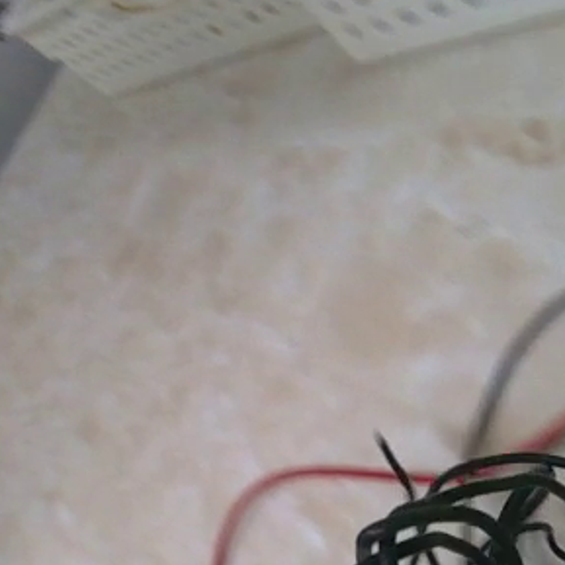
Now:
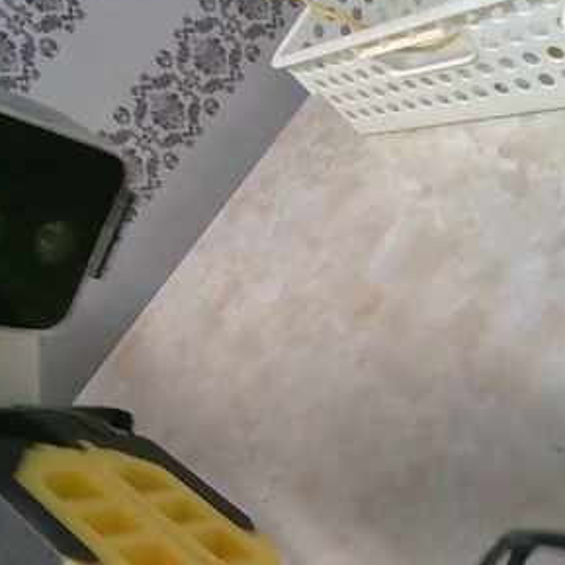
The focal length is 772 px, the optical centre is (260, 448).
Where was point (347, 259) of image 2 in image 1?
[105, 214]
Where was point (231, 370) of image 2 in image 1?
[11, 340]
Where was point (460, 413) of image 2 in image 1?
[211, 331]
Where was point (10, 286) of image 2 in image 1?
moved
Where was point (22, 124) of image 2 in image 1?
moved
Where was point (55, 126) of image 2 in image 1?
moved
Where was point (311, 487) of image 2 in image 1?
[91, 430]
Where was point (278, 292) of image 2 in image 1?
[47, 257]
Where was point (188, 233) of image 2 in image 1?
out of view
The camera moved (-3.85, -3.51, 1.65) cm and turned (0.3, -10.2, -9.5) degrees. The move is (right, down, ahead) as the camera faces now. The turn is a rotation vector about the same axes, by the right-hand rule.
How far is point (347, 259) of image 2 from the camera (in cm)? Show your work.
Match in image 1: (105, 214)
Lens distortion: small
With the camera's turn undone = (105, 214) rotated by (-0.3, 10.2, 9.5) degrees = (283, 211)
Parallax in x = 283 - 347 = -64 px
Pixels from centre = 283 - 260 = 23 px
Depth = (focal length * move right - pixels from centre * move ahead) / parallax = (772 * (-3.85) - 23 * 1.65) / (-64) = (-2972.2 - 37.95) / (-64) = -3010.15 / (-64) = 47.0 cm
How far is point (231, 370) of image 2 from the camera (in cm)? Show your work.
Match in image 1: (11, 340)
Lens distortion: small
With the camera's turn undone = (11, 340) rotated by (-0.3, 10.2, 9.5) degrees = (175, 321)
Parallax in x = 175 - 231 = -56 px
Pixels from centre = 175 - 260 = -85 px
Depth = (focal length * move right - pixels from centre * move ahead) / parallax = (772 * (-3.85) - (-85) * 1.65) / (-56) = (-2972.2 - (-140.25)) / (-56) = -2831.95 / (-56) = 50.6 cm
